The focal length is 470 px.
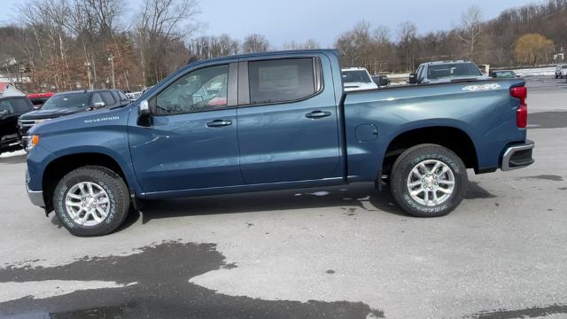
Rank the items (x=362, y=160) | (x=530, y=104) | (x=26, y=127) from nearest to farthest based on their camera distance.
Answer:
(x=362, y=160)
(x=26, y=127)
(x=530, y=104)

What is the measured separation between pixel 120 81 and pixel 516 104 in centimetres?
5938

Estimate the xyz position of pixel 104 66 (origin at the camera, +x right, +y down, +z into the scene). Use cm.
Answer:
(-2135, -1107, 5609)

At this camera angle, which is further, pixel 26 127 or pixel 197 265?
pixel 26 127

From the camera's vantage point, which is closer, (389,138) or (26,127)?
(389,138)

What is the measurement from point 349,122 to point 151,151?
7.30 ft

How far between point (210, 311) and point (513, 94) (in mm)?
3957

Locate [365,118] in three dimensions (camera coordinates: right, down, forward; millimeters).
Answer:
(904, -455, 5176)

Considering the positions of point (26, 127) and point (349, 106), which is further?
point (26, 127)

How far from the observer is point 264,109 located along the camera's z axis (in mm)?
5184

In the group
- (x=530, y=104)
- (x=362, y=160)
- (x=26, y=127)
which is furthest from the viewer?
(x=530, y=104)

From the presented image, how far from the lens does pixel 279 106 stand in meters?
5.19

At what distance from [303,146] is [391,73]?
72.2 m

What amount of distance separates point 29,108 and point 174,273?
12947mm

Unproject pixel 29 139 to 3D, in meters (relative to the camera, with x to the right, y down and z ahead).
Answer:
(-3.08, -0.24, 5.68)

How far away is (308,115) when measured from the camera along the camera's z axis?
203 inches

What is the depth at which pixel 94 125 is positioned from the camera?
5227 mm

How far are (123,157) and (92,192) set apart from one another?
580 mm

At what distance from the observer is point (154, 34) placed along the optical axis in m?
71.0

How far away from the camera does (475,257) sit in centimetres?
428

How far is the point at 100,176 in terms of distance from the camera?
17.4 feet

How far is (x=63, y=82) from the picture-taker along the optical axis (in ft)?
172

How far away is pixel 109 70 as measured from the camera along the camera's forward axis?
5559 centimetres
